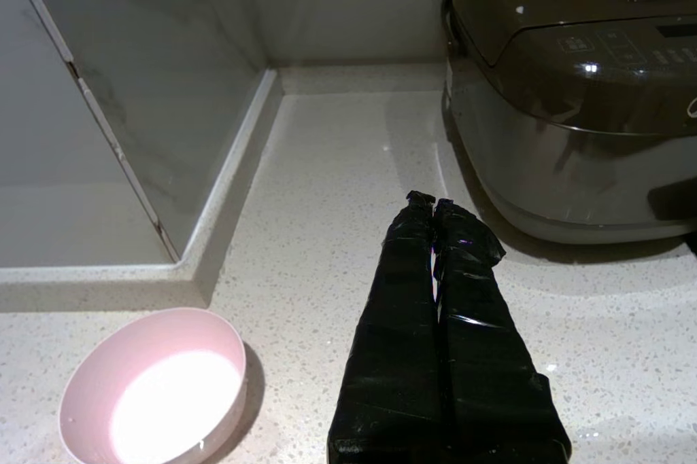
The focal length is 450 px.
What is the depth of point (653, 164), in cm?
32.8
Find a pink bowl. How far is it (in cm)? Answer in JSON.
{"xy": [155, 390], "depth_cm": 32.4}
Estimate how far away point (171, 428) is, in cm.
30.4
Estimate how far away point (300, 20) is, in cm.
58.5
